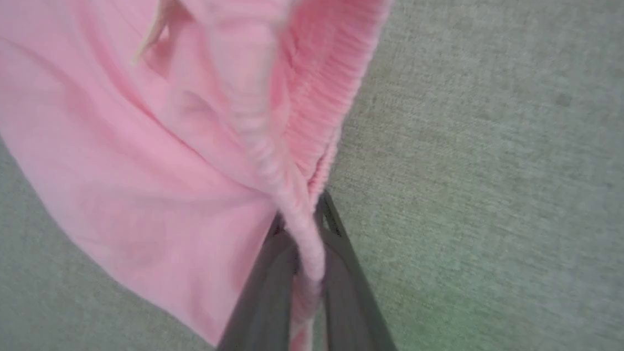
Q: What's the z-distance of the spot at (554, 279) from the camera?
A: 8.8 centimeters
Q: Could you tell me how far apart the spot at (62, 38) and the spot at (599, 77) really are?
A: 22.3 centimeters
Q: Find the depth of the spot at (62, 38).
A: 12.3 centimeters
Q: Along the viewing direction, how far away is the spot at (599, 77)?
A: 8.9 centimeters
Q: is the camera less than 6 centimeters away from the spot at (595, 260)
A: No
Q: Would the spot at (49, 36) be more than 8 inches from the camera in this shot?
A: No
